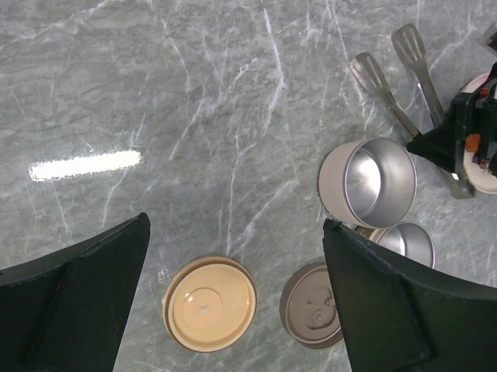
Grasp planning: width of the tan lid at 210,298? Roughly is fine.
0.11 m

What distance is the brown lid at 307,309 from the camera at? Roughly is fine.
0.41 m

